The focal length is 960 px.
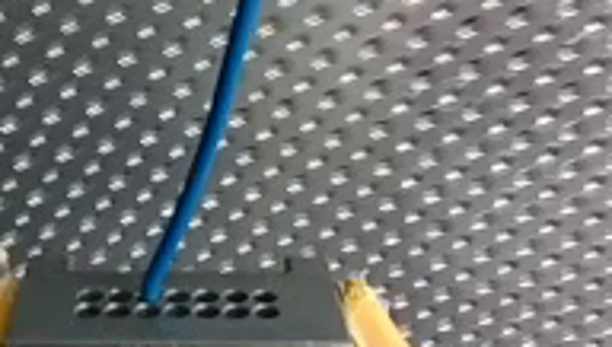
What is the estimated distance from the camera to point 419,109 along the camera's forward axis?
434 millimetres

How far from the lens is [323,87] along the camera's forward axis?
16.62 inches

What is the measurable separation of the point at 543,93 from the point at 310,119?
100 mm

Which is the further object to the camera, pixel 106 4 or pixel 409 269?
pixel 409 269

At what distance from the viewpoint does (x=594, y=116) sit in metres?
0.445

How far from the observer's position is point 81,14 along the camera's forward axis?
39.1cm

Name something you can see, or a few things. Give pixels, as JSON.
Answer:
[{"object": "connector", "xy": [180, 329]}, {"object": "blue cable", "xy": [231, 71]}]

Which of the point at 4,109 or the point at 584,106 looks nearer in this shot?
the point at 4,109

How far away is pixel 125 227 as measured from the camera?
450mm

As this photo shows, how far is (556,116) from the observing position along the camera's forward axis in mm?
446

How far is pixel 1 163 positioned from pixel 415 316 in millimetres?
221

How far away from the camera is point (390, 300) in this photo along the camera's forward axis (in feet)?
1.615

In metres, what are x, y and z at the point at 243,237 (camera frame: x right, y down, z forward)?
(-0.030, 0.031, 0.460)

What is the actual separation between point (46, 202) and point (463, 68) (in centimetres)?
19.7

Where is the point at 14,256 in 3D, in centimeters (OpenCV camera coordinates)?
(-14.1, 4.0, 45.2)

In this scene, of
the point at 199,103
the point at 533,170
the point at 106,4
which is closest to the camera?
the point at 106,4

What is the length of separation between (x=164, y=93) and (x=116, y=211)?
6.7cm

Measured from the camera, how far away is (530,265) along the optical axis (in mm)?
487
